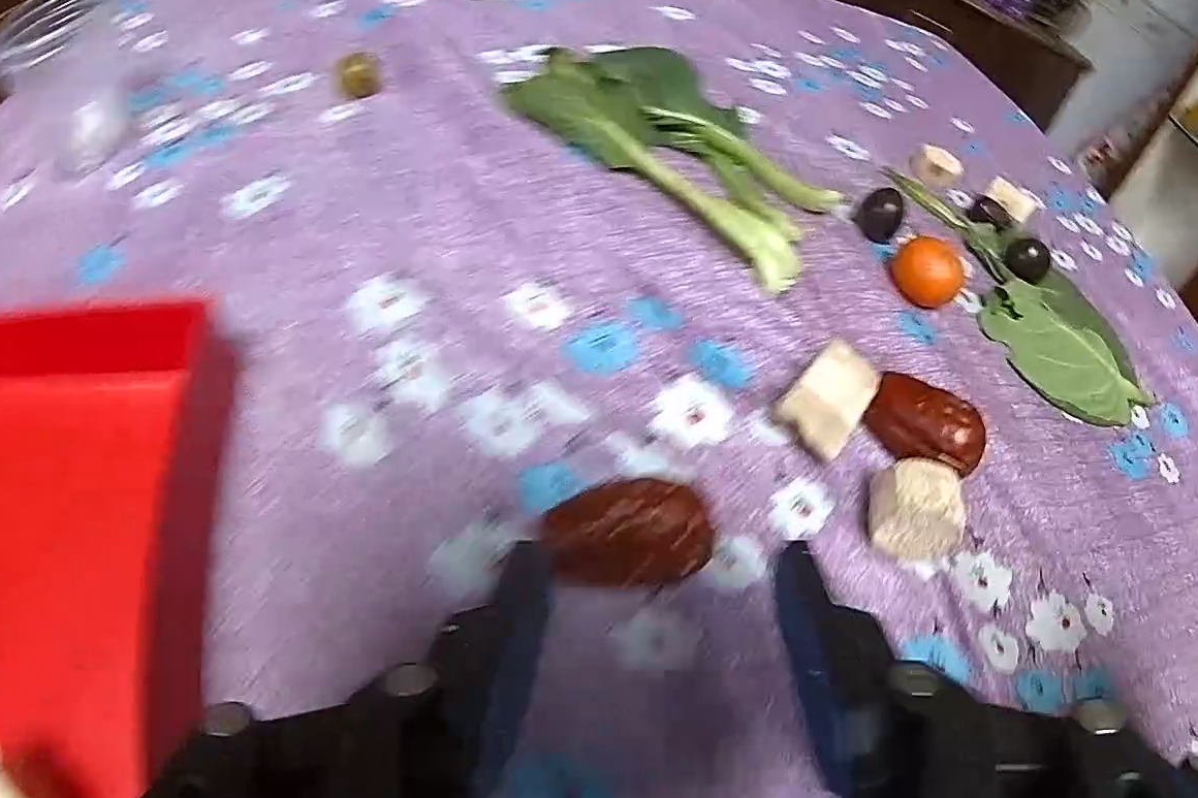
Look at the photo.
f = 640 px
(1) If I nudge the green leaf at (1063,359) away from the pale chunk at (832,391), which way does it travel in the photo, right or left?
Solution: right
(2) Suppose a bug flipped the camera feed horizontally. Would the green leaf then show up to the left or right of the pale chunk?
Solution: left
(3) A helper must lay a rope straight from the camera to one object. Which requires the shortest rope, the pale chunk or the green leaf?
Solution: the pale chunk
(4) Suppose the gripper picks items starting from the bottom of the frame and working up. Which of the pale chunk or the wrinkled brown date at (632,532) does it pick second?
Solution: the pale chunk
